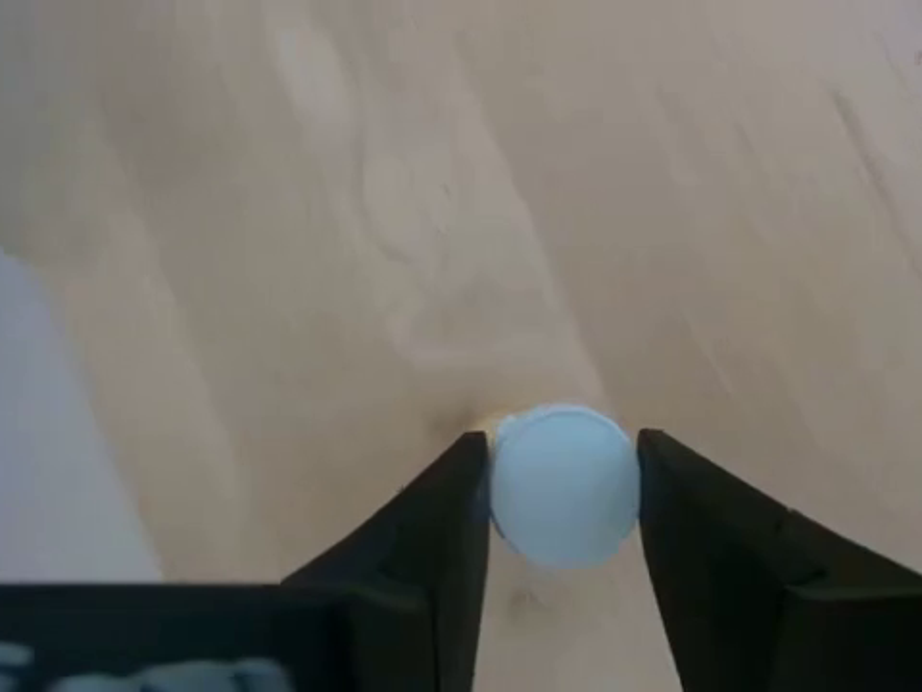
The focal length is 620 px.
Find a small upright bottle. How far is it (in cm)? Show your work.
Position in the image: (561, 483)
Endpoints: (561, 403), (569, 568)
Span in pixels = √((569 - 561)² + (568 - 403)²) = 165 px
Physical span ≈ 2.7 cm
Depth = focal length · physical span / span in pixels = 620 · 2.7 / 165 = 10.1 cm
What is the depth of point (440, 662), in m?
0.06
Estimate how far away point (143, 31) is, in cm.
16.6
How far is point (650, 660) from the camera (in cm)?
16.0
